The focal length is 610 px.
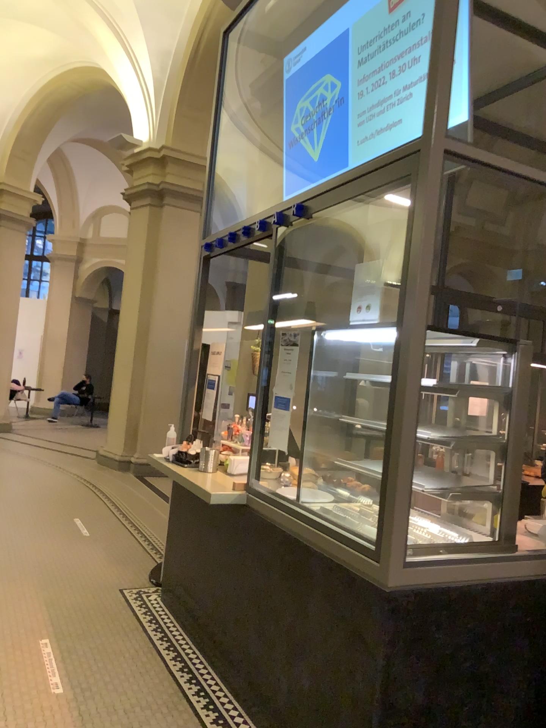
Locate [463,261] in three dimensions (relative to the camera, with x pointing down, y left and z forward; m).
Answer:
(-0.48, -0.97, 3.06)

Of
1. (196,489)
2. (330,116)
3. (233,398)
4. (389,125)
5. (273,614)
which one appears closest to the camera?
(273,614)

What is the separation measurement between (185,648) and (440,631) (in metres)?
1.81

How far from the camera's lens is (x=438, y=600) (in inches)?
86.7

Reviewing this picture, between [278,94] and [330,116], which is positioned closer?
[330,116]

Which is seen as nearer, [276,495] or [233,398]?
[276,495]

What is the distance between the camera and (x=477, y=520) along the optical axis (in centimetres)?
268

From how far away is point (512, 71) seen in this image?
301 cm

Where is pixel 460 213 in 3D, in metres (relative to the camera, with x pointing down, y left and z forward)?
(-0.72, -0.95, 3.06)

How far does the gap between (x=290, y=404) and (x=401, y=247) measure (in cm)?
97

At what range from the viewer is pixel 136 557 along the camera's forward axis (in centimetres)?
491

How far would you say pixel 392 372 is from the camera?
217 cm

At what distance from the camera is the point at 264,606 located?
2854mm

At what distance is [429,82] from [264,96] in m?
2.46

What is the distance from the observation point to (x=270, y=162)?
171 inches

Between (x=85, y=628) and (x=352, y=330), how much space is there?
244cm

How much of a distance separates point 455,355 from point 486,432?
0.43 metres

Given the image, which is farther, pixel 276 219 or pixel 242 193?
pixel 242 193

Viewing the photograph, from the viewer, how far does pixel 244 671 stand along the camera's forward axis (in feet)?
9.68

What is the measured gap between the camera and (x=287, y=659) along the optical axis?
261cm

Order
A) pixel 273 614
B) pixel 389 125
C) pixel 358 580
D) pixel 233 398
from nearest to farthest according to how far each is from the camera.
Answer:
pixel 358 580
pixel 273 614
pixel 389 125
pixel 233 398

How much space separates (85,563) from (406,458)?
339 centimetres

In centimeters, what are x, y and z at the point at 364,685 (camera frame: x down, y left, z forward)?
(115, -32, 213)
